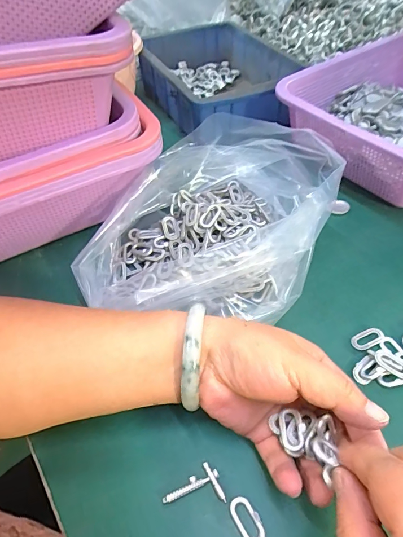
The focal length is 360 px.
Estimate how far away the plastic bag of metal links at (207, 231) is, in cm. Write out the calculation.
Edges: (75, 258), (312, 257)
Physical size ≈ 22.2 cm
Size in pixels = √((312 - 75)² + (258 - 257)²) = 237 px
Depth = focal length · physical size / size in pixels = 360 · 22.2 / 237 = 33.7 cm
